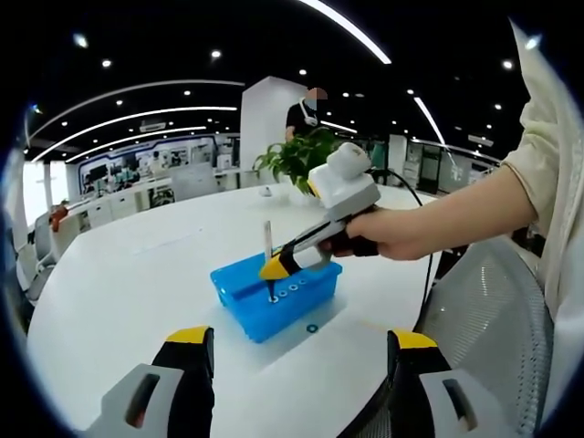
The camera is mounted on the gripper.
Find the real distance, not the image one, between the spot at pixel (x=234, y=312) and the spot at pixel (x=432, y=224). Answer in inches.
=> 9.6 inches
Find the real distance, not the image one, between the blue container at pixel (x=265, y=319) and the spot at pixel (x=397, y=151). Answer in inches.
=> 230.8 inches
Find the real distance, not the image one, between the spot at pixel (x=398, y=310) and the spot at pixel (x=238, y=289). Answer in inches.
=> 10.2 inches
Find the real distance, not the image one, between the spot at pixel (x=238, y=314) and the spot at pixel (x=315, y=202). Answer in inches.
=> 27.0 inches
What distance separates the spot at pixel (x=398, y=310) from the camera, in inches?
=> 10.4 inches
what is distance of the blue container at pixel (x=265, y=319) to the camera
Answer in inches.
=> 7.9 inches
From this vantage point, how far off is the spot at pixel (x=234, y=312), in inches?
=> 8.4 inches
